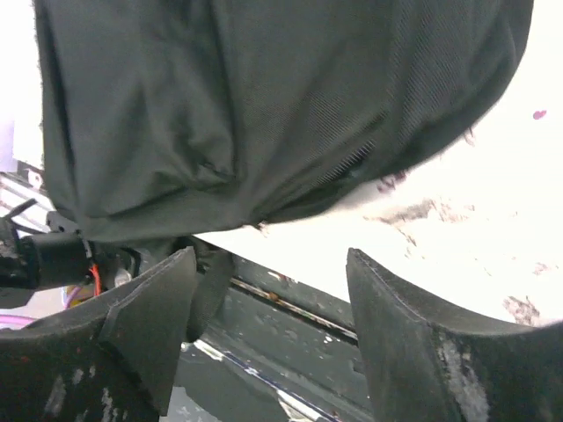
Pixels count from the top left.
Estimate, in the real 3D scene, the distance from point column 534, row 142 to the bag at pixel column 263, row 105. The straight-line distance between point column 534, row 142 and the bag at pixel column 263, row 105 is 6.4 inches.
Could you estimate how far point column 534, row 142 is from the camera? From the look of it, point column 534, row 142 is 7.1 inches from the camera.
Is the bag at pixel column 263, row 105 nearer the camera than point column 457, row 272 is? no
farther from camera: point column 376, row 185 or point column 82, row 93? Checking point column 376, row 185 against point column 82, row 93, the farther from the camera turns out to be point column 82, row 93.
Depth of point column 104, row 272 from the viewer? From the lens, point column 104, row 272 is about 15.5 inches away.
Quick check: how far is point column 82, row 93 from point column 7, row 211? The Euclidean distance from point column 82, row 93 to point column 7, row 211 measures 15.0 inches.
